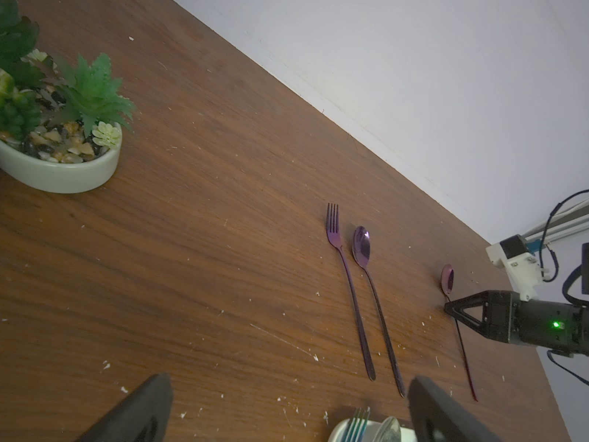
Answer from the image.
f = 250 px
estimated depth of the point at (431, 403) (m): 0.075
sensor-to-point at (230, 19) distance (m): 0.453
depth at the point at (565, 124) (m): 0.545
